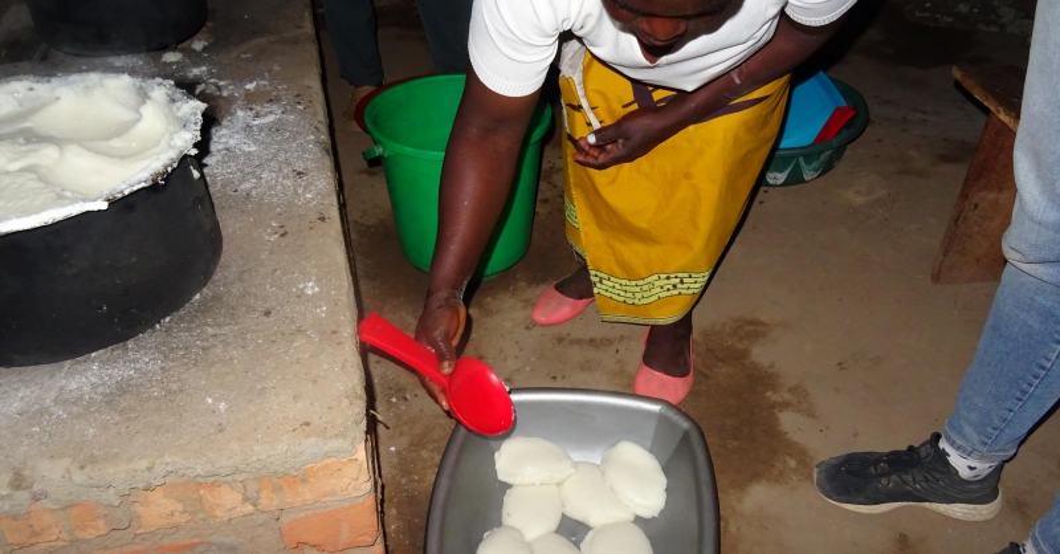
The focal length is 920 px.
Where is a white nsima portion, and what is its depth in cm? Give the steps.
Position in the image: (531, 463)
Edge pixels: (493, 459), (573, 467)
Size in pixels = √((573 − 493)² + (467 − 459)²) = 80 px
True size ≈ 11.3 cm
Distance = focal length × true size ÷ size in pixels = 920 × 11.3 ÷ 80 = 129.9 cm
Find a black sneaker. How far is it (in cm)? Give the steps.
Position in the image: (906, 483)
Edge pixels: (814, 473), (1001, 492)
Size in pixels = √((1001 − 814)² + (492 − 473)²) = 188 px
True size ≈ 27.3 cm
Distance = focal length × true size ÷ size in pixels = 920 × 27.3 ÷ 188 = 133.6 cm
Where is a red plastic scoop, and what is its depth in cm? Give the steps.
Position in the image: (460, 386)
Edge pixels: (362, 321), (514, 422)
Size in pixels = √((514 − 362)² + (422 − 321)²) = 182 px
True size ≈ 23.1 cm
Distance = focal length × true size ÷ size in pixels = 920 × 23.1 ÷ 182 = 116.8 cm
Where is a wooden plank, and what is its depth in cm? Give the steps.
Position in the image: (981, 212)
Edge pixels: (962, 281), (1003, 122)
Size in pixels = √((1003 − 962)² + (281 − 122)²) = 164 px
True size ≈ 29.8 cm
Distance = focal length × true size ÷ size in pixels = 920 × 29.8 ÷ 164 = 167.2 cm
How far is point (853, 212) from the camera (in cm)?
194.1
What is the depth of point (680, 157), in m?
1.26
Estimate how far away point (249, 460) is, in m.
0.98
